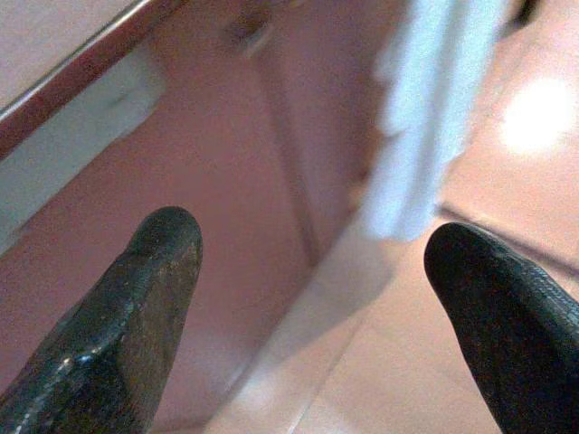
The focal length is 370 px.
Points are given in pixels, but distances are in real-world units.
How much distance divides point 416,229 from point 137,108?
1.788 ft

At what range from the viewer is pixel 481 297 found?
76 mm

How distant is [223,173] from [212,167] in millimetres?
18

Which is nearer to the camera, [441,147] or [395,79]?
[395,79]

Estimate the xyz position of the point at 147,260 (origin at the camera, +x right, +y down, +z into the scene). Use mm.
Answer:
(-29, 8, 73)

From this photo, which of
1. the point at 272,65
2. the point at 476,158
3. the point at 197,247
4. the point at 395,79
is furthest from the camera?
the point at 476,158

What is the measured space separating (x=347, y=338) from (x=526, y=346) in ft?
2.34

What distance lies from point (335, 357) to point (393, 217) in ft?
1.01

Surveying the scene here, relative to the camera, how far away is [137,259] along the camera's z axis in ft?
0.24

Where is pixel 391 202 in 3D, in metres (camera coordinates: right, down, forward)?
(0.161, -0.025, 0.588)

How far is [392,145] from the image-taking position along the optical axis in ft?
1.60

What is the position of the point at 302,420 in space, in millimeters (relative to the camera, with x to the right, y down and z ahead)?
(22, 382, 688)

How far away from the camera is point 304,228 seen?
538 millimetres

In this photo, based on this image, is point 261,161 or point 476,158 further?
point 476,158

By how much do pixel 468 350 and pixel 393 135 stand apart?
1.375 ft

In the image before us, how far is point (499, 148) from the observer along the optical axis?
2.734 ft

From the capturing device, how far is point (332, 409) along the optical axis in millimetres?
688

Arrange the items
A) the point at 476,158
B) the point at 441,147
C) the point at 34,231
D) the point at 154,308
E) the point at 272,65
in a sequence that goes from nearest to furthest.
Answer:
1. the point at 154,308
2. the point at 34,231
3. the point at 272,65
4. the point at 441,147
5. the point at 476,158

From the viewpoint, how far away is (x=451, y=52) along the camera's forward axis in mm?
342

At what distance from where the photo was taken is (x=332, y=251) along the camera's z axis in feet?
2.68

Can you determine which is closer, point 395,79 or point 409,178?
point 395,79

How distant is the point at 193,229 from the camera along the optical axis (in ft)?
0.31

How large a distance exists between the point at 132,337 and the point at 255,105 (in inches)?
10.01
